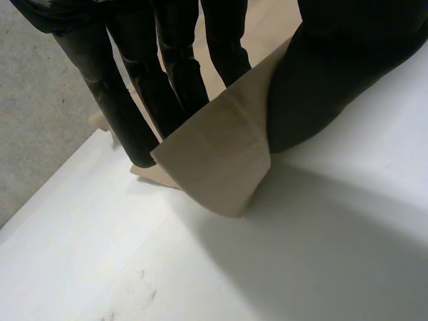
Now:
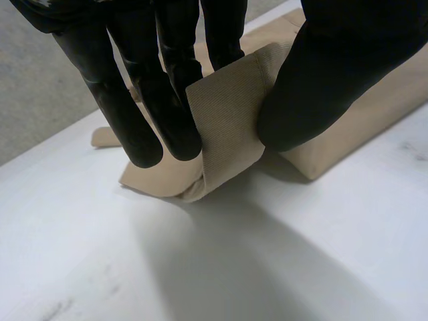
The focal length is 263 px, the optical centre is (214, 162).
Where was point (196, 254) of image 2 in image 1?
[230, 239]
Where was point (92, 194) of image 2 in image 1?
[115, 202]
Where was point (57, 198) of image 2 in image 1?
[84, 214]
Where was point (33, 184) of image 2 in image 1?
[61, 206]
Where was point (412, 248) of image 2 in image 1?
out of view
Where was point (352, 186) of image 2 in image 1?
[396, 121]
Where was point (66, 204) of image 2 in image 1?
[93, 217]
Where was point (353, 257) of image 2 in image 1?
[419, 202]
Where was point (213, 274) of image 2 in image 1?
[254, 257]
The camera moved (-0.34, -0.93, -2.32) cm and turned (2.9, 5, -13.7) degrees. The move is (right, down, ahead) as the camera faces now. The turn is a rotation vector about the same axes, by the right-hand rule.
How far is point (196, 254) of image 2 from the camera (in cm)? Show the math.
In image 1: (230, 239)
Lens distortion: small
Corrected for the turn = (230, 239) rotated by (-2.9, -5, 13.7) degrees = (187, 253)
Parallax in x = 187 - 196 = -9 px, too small to triangulate
Depth ≈ 18.3 cm
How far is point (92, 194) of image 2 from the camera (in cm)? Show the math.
In image 1: (115, 202)
Lens distortion: small
Corrected for the turn = (115, 202) rotated by (-2.9, -5, 13.7) degrees = (79, 189)
Parallax in x = 79 - 92 = -13 px
Pixels from centre = 79 - 214 = -135 px
Depth = (focal length × move right - pixels from centre × move ahead) / parallax = (263 × (-0.34) - (-135) × (-2.32)) / (-13) = (-89.42 - 313.2) / (-13) = -402.62 / (-13) = 31.0 cm
